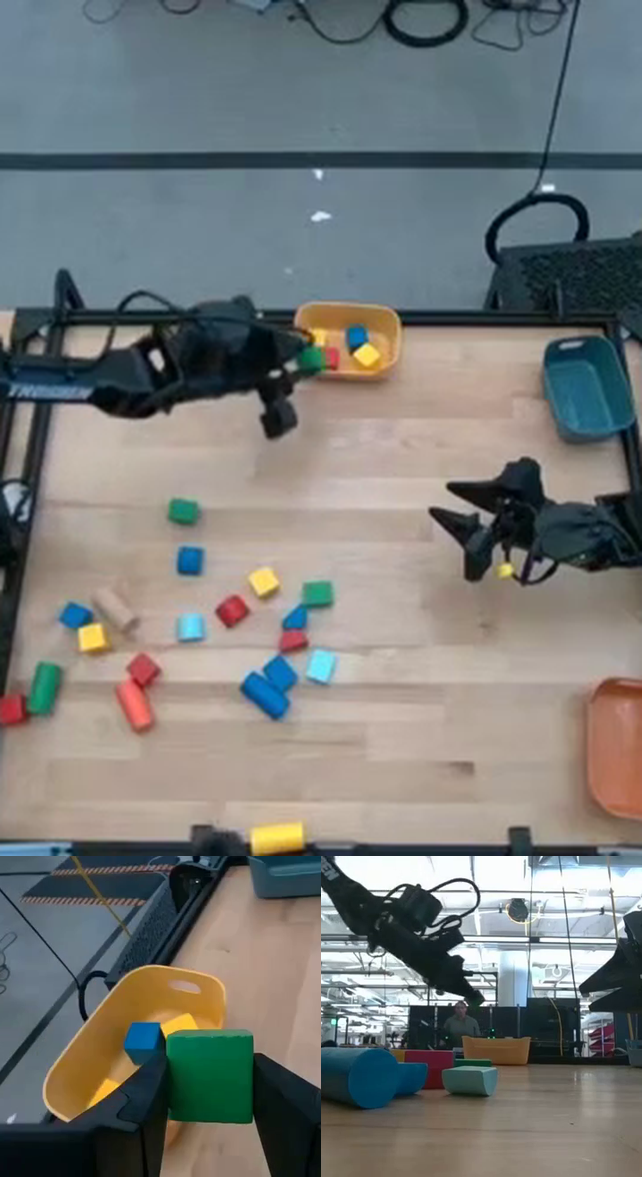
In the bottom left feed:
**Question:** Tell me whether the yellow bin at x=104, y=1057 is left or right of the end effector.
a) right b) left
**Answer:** b)

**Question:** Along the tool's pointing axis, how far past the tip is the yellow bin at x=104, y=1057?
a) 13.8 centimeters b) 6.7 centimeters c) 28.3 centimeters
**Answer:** a)

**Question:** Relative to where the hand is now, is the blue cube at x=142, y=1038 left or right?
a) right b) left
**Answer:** b)

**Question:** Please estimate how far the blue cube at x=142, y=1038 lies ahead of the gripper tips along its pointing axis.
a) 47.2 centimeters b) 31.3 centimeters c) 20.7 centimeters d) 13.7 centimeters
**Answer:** d)

